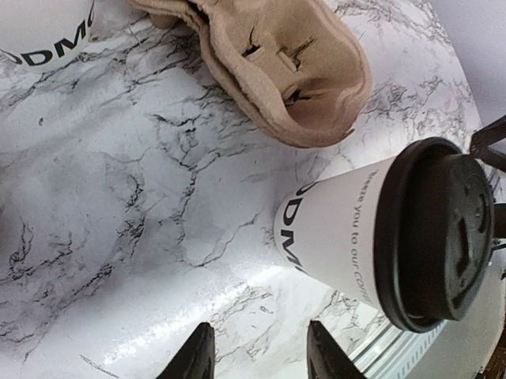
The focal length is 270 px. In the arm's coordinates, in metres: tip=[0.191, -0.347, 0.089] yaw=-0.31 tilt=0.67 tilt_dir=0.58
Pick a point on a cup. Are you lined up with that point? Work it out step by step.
Cup: pixel (394, 232)
Going straight down, the gripper lands at: (206, 286)
Gap right in the picture ≈ 0.038 m
Gap up in the picture ≈ 0.038 m
Picture right, in the arm's axes = (cos(yaw), sin(yaw)) = (cos(-0.31), sin(-0.31)) = (0.952, -0.305)
Picture up, in the arm's axes = (-sin(yaw), cos(yaw)) = (0.305, 0.952)
Move = gap right × picture right + gap up × picture up = 0.038 × (0.952, -0.305) + 0.038 × (0.305, 0.952) = (0.048, 0.025) m
New position = tip + move = (0.191, -0.347) + (0.048, 0.025) = (0.239, -0.322) m
Length of the move = √(0.048² + 0.025²) = 0.054 m
Lined up (within 0.02 m)? 0.054 ≥ 0.02, so no
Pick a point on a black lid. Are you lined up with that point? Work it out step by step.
Black lid: pixel (432, 236)
Going straight down, the gripper lands at: (206, 286)
Gap right in the picture ≈ 0.046 m
Gap up in the picture ≈ 0.037 m
Picture right, in the arm's axes = (cos(yaw), sin(yaw)) = (cos(-0.31), sin(-0.31)) = (0.952, -0.305)
Picture up, in the arm's axes = (-sin(yaw), cos(yaw)) = (0.305, 0.952)
Move = gap right × picture right + gap up × picture up = 0.046 × (0.952, -0.305) + 0.037 × (0.305, 0.952) = (0.055, 0.021) m
New position = tip + move = (0.191, -0.347) + (0.055, 0.021) = (0.246, -0.326) m
Length of the move = √(0.055² + 0.021²) = 0.059 m
Lined up (within 0.02 m)? 0.059 ≥ 0.02, so no
